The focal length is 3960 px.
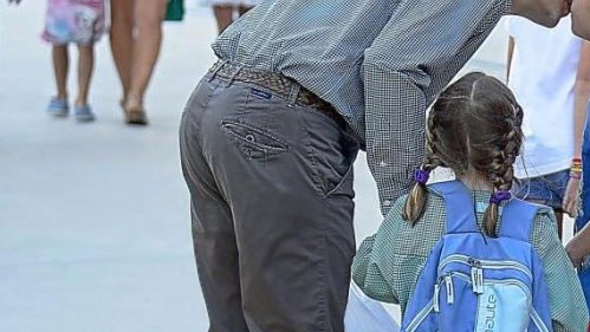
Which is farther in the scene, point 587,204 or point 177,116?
point 177,116

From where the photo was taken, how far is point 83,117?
18442mm

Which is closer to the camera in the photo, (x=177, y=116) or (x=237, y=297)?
(x=237, y=297)

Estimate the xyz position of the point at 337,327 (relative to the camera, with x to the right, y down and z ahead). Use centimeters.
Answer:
(8, 30, 728)

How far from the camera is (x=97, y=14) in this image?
1787 cm

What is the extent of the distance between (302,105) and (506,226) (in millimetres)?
440

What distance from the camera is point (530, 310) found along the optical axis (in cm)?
691

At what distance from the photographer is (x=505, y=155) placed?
22.8ft

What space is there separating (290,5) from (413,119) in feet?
1.70

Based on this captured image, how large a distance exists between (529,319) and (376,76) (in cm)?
52

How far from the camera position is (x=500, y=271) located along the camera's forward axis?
690 centimetres

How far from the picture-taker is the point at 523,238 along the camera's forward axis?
6989mm

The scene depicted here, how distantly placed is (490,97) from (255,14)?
24.7 inches

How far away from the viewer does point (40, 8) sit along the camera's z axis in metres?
27.4

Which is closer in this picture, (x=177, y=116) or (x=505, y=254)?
(x=505, y=254)

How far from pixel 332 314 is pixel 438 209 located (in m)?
0.34

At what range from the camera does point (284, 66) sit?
7077mm

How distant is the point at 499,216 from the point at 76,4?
35.8 feet

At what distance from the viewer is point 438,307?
22.8 ft

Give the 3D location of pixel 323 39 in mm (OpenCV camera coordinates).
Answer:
(51, -226, 7061)

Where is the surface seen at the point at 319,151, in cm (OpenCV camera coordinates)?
(4, -3, 712)
